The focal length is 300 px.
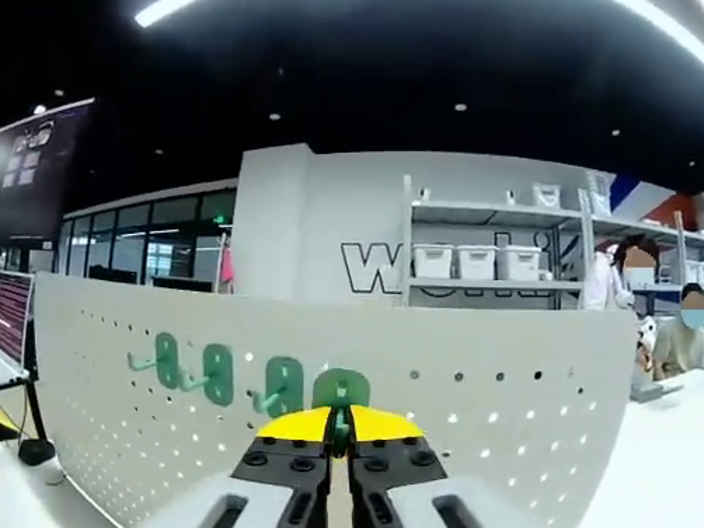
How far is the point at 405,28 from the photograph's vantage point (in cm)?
142.9

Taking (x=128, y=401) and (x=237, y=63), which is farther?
(x=237, y=63)

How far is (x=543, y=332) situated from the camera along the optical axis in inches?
5.76

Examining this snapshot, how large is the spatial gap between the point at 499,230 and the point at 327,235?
5.357 feet

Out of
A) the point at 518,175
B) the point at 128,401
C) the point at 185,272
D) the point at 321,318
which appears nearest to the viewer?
the point at 321,318

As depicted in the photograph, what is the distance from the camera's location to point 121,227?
379.2 centimetres

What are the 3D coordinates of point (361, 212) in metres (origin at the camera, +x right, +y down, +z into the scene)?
(0.088, -0.486, 2.759)

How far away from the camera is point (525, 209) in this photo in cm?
201.3

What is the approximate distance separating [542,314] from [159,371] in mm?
274

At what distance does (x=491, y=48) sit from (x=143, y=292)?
2.262m

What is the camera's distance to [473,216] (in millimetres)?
2271

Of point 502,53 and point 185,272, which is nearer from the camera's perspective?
point 502,53

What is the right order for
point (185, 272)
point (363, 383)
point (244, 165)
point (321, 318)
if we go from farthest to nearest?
1. point (185, 272)
2. point (244, 165)
3. point (321, 318)
4. point (363, 383)

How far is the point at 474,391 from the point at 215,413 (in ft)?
0.569

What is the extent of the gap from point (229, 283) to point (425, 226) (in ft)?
6.191

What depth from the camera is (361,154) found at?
112.66 inches

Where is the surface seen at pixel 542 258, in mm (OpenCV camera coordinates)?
(1817, -60, 2418)

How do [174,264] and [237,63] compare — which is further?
[174,264]

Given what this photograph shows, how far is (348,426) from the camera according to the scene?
9.4cm

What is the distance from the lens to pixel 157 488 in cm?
18.0

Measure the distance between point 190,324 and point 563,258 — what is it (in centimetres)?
300.9

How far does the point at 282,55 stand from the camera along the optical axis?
1693mm

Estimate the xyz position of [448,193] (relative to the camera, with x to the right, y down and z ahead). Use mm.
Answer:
(907, -657, 2638)
